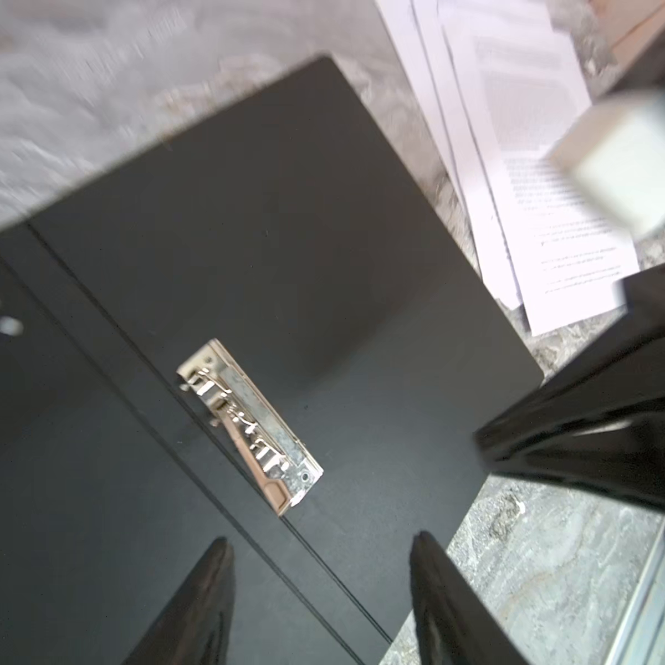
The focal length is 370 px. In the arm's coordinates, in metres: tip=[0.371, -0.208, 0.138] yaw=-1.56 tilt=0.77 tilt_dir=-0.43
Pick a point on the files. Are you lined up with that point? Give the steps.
Files: at (532, 172)
Spot straight below the gripper: (230, 490)
Error right in the image: about 0.281 m
Error up in the image: about 0.262 m
Image right, in the arm's axes = (cos(yaw), sin(yaw)) = (cos(-1.56), sin(-1.56)) = (0.011, -1.000)
Image up, in the arm's axes = (-sin(yaw), cos(yaw)) = (1.000, 0.011)
Move = error right * image right + error up * image up = 0.281 * (0.011, -1.000) + 0.262 * (1.000, 0.011) = (0.265, -0.278) m
Target = tip + move = (0.371, -0.208) + (0.265, -0.278) = (0.636, -0.486) m
Length of the move = sqrt(0.265^2 + (-0.278)^2) = 0.384 m
Lined up (within 0.02 m)? 0.384 >= 0.02, so no
